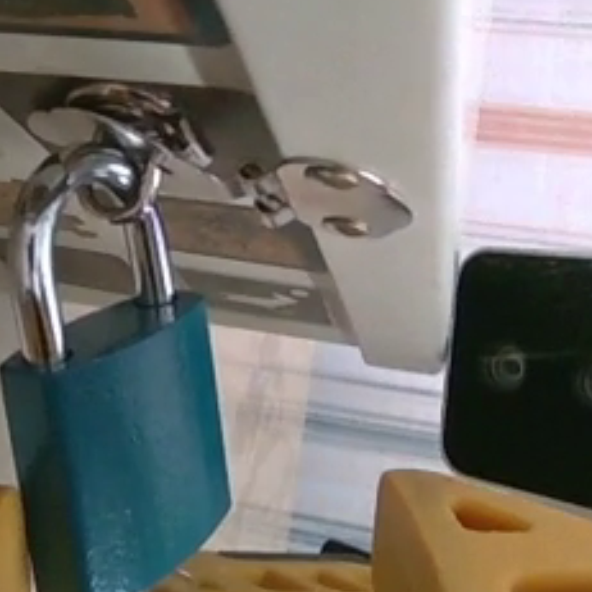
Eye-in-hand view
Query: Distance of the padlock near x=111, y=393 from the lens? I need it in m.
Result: Its depth is about 0.092 m.
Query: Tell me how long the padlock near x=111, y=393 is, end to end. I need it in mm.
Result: About 42 mm, I think.
